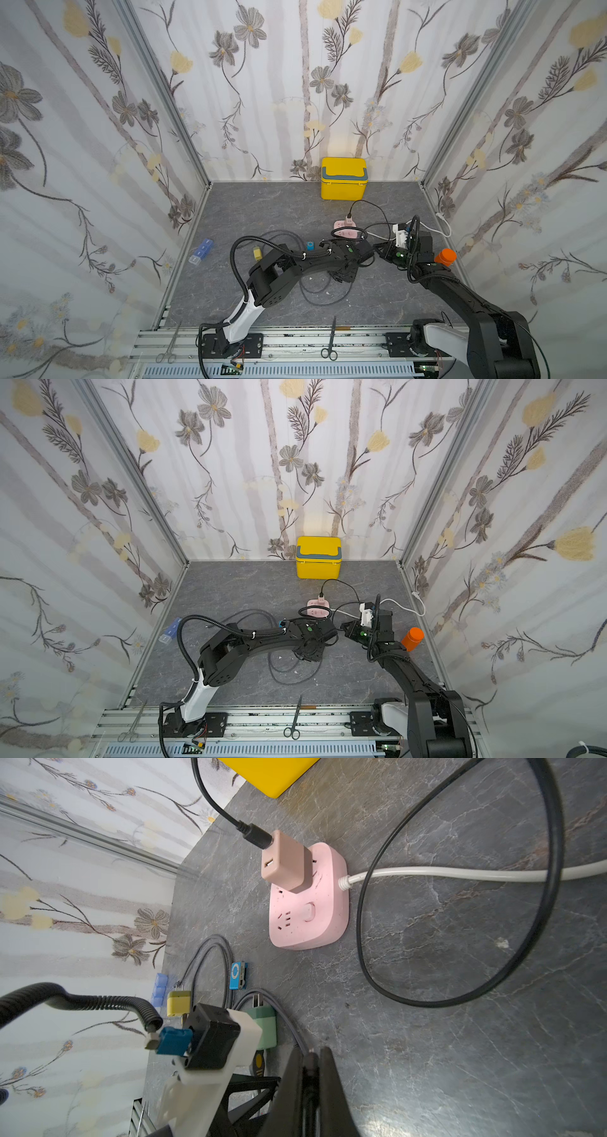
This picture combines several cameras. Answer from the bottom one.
Input: Report the depth value at the yellow adapter at [178, 1001].
Output: 451 mm
Input: Tell me how far into the scene the point at [252, 1072] sits, measured from the camera.
Output: 250 mm
Input: depth from camera for the tan charger at [285, 863]
Output: 191 mm
